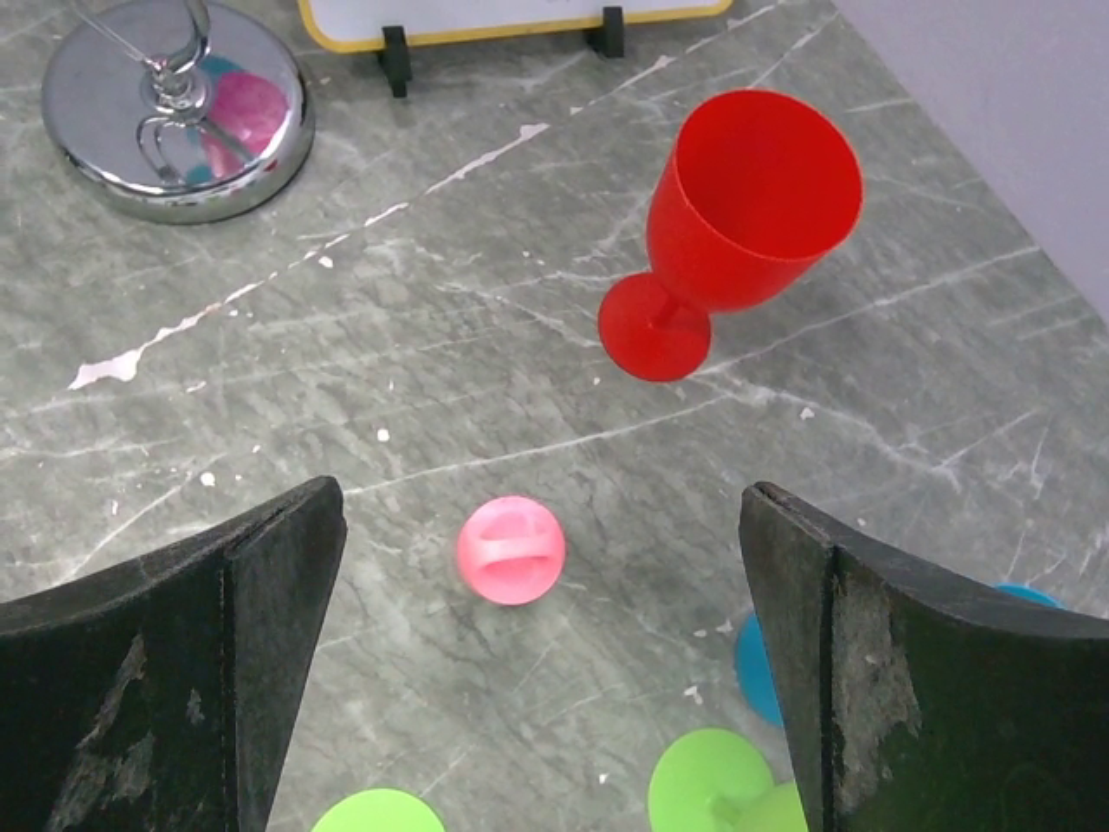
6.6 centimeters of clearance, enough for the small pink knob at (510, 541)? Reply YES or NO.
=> YES
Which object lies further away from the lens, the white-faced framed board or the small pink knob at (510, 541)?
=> the white-faced framed board
